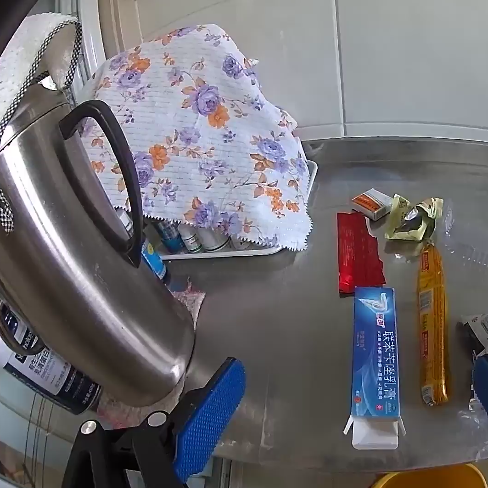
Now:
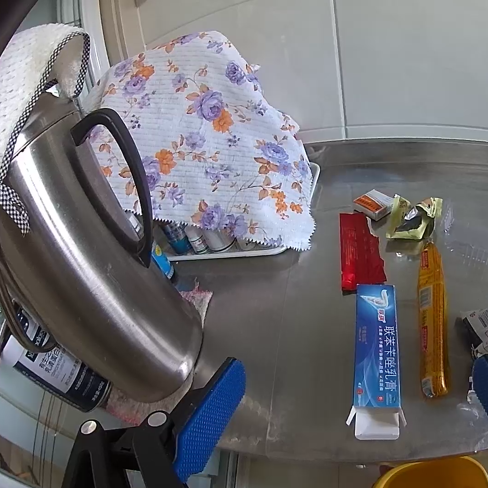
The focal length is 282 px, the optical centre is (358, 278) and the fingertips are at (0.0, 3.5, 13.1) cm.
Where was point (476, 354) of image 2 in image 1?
[477, 358]
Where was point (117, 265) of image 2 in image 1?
[106, 264]
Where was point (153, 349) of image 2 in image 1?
[143, 351]
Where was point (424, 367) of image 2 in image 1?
[424, 374]
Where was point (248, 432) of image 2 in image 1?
[241, 439]
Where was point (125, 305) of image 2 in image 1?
[114, 306]
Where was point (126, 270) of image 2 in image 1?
[115, 269]
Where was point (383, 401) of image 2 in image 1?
[382, 409]
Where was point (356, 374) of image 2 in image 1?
[353, 382]
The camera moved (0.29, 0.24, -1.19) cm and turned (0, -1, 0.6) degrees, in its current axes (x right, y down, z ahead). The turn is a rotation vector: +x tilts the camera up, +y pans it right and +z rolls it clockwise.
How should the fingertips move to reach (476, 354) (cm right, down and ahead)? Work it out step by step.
Same point in image 1: (477, 358)
Lens distortion: too large to triangulate
Depth ≈ 25.4 cm
Right of the camera ≈ 11.6 cm
Down from the camera ≈ 7.5 cm
From the fingertips = (right, down, depth) − fingertips = (11.6, 7.5, 25.4) − (0.0, 3.5, 13.1) = (11.6, 4.0, 12.3) cm
Between the fingers? no
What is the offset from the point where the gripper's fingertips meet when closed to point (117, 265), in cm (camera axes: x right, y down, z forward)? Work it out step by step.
Same point in image 1: (106, 264)
Lens distortion: too large to triangulate
Depth ≈ 18.2 cm
Right of the camera ≈ -21.4 cm
Down from the camera ≈ -1.2 cm
From the fingertips = (right, down, depth) − fingertips = (-21.4, -1.2, 18.2) − (0.0, 3.5, 13.1) = (-21.4, -4.7, 5.1) cm
Between the fingers? no
